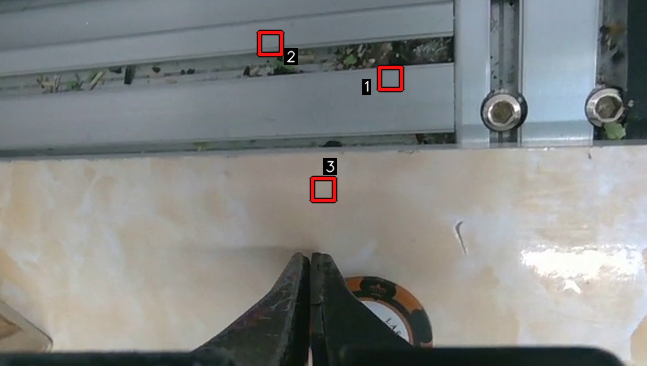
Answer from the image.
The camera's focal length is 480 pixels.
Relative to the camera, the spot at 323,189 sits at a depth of 14.8 cm.
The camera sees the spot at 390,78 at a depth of 15.6 cm.
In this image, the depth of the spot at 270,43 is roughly 16.5 cm.
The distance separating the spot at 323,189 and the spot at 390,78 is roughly 4.2 cm.
